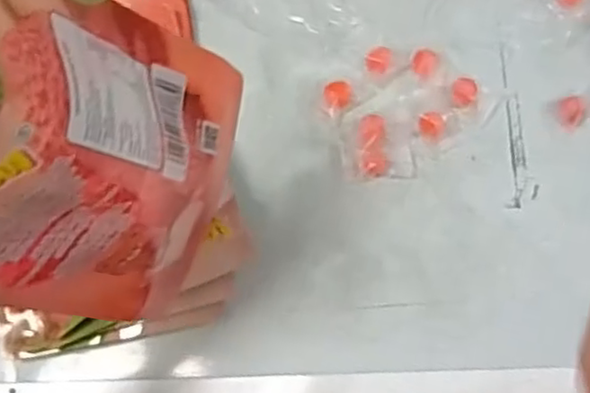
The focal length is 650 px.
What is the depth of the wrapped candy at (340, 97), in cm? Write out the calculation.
Edges: (337, 80), (337, 113)
Real span ≈ 2.6 cm
Span in pixels = 113 - 80 = 33 px
Depth = focal length * real span / span in pixels = 650 * 2.6 / 33 = 51.2 cm
